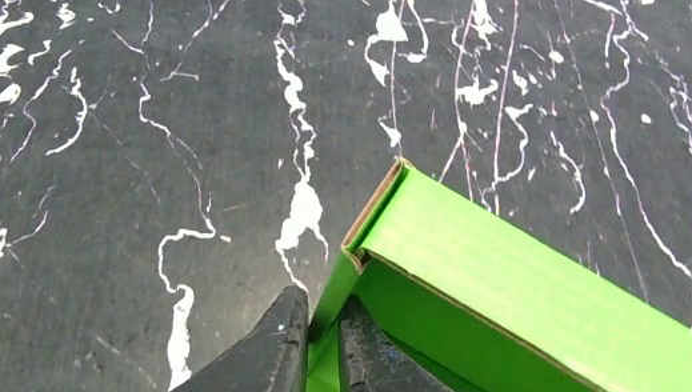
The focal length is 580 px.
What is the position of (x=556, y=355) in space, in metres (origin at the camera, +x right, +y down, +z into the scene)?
(0.035, 0.027, 0.096)

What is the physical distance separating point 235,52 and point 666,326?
7.21 inches

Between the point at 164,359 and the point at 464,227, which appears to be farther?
the point at 164,359

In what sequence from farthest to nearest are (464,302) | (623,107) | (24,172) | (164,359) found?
(623,107), (24,172), (164,359), (464,302)

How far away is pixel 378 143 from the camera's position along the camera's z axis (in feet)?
0.728

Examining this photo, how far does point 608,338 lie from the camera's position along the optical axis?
0.330 ft

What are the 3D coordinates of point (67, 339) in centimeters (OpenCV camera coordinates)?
(-7.8, 4.0, 15.7)

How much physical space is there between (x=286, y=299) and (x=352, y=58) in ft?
0.439

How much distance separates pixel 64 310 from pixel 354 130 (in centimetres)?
11.9

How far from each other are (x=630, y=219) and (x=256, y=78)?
15.6cm

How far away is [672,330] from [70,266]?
15.6 cm

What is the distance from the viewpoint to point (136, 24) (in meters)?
0.231

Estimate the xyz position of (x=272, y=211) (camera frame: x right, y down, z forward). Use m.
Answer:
(-0.025, 0.005, 0.195)

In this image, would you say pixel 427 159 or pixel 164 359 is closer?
pixel 164 359

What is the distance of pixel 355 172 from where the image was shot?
21.2 centimetres

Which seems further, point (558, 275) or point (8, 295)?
point (8, 295)

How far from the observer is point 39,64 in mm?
209

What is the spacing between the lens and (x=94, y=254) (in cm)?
17.3

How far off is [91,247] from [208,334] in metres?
0.046

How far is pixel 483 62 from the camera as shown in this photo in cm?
26.2

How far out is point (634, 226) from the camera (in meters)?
0.226

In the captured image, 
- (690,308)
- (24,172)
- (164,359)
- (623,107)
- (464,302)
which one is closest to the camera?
(464,302)

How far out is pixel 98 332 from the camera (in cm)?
16.0
